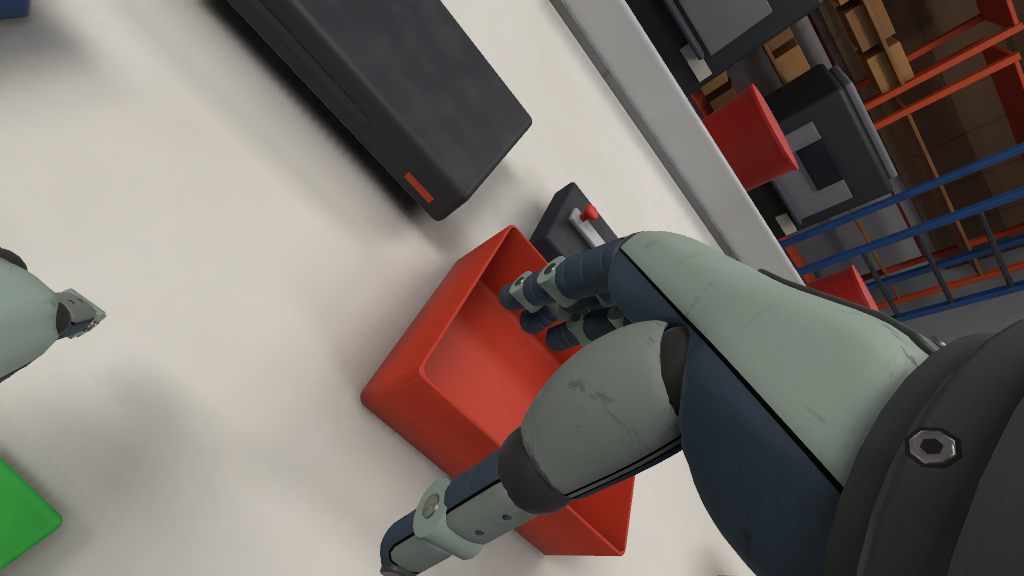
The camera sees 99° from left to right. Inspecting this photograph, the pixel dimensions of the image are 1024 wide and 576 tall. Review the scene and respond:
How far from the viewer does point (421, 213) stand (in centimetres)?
43.0

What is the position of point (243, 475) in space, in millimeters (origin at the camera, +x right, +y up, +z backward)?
(-153, -107, -250)

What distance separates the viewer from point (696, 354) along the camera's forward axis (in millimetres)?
71

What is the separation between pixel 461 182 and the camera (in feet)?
1.213

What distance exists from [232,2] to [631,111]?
393.4 cm

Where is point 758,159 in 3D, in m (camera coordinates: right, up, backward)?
(0.641, 0.334, -1.139)

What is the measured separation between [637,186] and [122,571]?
2.896 feet

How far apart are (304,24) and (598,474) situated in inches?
14.57

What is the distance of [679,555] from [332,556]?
0.423m

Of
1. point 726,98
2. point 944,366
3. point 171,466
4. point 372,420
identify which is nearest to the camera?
point 944,366

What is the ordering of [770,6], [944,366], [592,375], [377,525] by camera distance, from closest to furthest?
[944,366] < [592,375] < [377,525] < [770,6]

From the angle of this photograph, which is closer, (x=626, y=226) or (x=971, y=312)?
(x=626, y=226)

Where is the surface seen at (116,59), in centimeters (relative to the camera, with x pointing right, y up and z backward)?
(-25.8, 14.9, -28.6)

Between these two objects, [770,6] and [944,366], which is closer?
[944,366]

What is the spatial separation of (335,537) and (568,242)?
35.6 cm

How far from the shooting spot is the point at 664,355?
78 millimetres

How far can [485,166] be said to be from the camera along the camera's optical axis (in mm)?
404

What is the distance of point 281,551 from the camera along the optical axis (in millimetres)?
249

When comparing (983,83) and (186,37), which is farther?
(983,83)

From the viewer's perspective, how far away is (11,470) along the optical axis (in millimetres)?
182

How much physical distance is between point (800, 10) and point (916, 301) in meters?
5.266

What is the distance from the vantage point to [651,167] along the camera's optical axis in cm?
100.6

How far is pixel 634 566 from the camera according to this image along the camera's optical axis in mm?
454
